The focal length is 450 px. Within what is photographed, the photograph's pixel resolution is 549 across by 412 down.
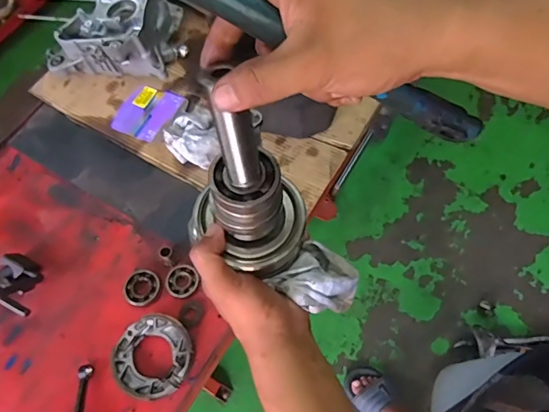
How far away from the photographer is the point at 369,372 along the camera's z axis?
1283mm

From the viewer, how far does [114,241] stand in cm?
79.6

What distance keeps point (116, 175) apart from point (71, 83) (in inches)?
9.42

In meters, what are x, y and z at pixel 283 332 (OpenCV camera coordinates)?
(0.008, 0.105, 0.377)

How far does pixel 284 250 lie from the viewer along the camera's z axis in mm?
402

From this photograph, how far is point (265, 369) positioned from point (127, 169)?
0.59 m

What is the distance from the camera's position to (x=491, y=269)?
56.21 inches

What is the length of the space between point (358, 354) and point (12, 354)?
0.92 m

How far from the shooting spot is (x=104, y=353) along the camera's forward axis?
71.3 centimetres

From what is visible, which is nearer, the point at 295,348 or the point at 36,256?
the point at 295,348

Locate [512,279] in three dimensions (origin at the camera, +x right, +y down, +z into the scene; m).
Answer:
(0.740, 0.230, 1.411)

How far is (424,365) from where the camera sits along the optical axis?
50.84 inches

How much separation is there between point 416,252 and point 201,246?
1.20 metres

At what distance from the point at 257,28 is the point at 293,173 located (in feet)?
1.84

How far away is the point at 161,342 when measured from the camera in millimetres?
709

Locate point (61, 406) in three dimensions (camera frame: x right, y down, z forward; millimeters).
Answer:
(-313, 295, 667)

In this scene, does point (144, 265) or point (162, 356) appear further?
point (144, 265)

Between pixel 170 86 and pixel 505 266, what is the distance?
3.799ft

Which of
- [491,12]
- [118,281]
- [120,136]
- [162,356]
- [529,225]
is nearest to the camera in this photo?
[491,12]

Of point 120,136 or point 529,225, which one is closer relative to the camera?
point 120,136

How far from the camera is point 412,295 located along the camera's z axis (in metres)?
1.39

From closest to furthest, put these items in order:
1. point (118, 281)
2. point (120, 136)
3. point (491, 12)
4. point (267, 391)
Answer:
point (491, 12), point (267, 391), point (118, 281), point (120, 136)

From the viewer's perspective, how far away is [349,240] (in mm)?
1461
